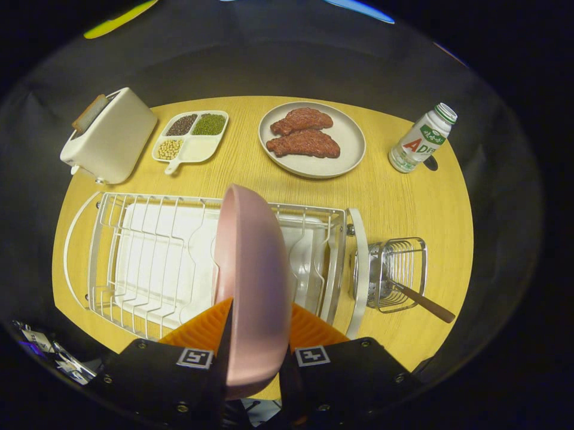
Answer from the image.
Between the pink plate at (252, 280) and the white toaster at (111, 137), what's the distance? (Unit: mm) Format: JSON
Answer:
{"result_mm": 397}
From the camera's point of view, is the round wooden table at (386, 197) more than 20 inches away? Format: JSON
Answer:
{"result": false}
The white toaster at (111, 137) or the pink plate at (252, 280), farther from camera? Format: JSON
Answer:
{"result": "white toaster"}
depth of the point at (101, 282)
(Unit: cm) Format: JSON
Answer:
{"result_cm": 25.2}
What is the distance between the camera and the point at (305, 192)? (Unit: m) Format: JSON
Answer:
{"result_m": 0.321}
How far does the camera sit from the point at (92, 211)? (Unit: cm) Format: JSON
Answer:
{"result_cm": 30.5}
